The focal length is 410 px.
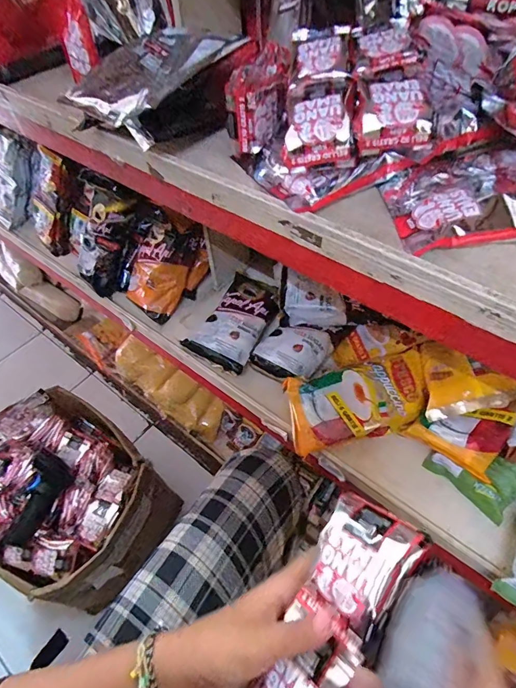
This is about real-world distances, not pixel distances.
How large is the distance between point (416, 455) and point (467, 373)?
0.513ft

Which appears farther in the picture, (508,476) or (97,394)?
(97,394)

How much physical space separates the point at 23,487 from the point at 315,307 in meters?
0.66

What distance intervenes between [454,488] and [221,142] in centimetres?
56.9

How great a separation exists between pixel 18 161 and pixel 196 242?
1.844ft

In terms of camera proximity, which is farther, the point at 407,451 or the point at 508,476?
the point at 407,451

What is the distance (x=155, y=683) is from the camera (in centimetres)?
27.5

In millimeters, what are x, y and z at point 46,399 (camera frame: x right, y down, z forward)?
(-487, 129, 936)

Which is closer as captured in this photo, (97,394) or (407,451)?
(407,451)

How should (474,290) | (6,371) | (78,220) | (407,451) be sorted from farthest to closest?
(6,371)
(78,220)
(407,451)
(474,290)

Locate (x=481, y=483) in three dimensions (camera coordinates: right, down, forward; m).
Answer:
(0.302, 0.189, 0.555)

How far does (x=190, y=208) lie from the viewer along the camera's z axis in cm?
46.5

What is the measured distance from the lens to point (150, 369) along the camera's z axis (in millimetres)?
1179

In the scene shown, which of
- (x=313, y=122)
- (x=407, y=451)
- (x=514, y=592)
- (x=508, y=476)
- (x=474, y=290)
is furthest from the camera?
(x=407, y=451)

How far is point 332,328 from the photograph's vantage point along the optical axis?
72.4 cm

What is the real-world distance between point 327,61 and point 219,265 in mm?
505

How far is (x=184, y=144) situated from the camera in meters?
0.45

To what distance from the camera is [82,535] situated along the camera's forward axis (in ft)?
2.46

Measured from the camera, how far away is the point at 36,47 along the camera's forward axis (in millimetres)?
597

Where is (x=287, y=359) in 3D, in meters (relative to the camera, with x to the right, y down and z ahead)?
(0.050, 0.026, 0.688)

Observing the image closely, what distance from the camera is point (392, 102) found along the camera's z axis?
1.078 ft

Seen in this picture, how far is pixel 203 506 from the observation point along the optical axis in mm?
520

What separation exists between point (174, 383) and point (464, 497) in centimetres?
77.2
